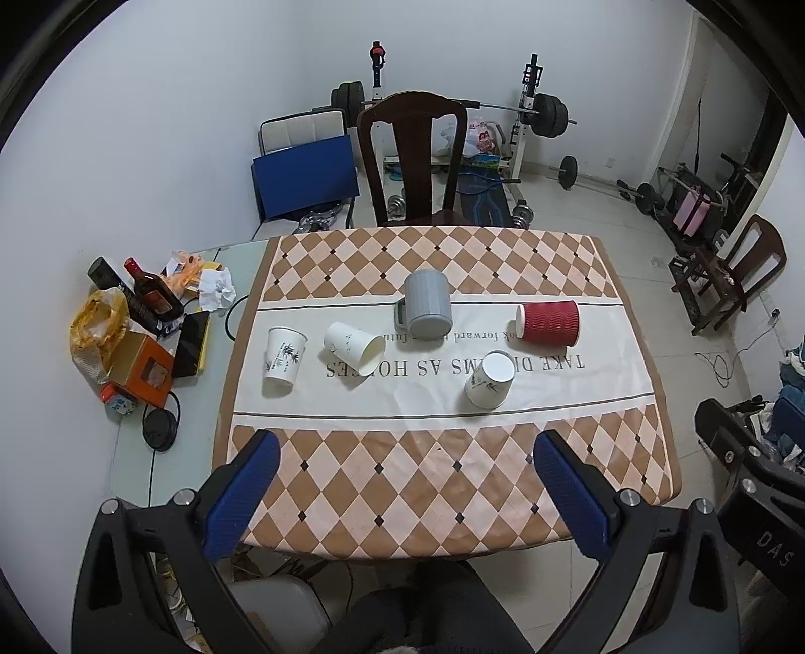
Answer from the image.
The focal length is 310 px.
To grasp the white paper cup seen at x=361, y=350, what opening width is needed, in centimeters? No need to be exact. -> It's about 6 centimeters across.
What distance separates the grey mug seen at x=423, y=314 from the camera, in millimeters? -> 500 millimeters or so.
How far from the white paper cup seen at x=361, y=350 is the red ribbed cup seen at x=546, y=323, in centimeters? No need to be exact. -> approx 32 centimeters
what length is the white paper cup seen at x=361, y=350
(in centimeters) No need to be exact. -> It's about 11 centimeters long.
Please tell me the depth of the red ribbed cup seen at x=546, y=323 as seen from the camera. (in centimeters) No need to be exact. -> The camera is 50 centimeters from the red ribbed cup seen at x=546, y=323.
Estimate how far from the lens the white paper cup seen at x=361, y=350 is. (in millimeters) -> Roughly 473 millimeters from the viewpoint.
